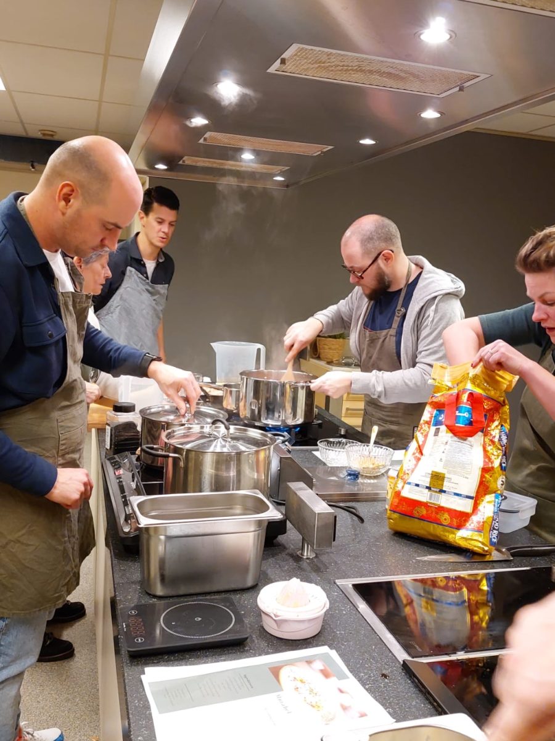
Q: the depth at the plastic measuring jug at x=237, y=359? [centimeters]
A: 379.2
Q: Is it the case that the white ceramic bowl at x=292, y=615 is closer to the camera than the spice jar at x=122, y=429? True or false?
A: true
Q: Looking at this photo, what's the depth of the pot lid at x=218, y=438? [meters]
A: 2.115
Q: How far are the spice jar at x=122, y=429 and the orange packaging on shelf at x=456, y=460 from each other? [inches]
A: 39.1
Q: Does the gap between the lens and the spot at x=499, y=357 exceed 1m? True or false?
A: true
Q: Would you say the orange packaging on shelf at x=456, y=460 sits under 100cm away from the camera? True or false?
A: false
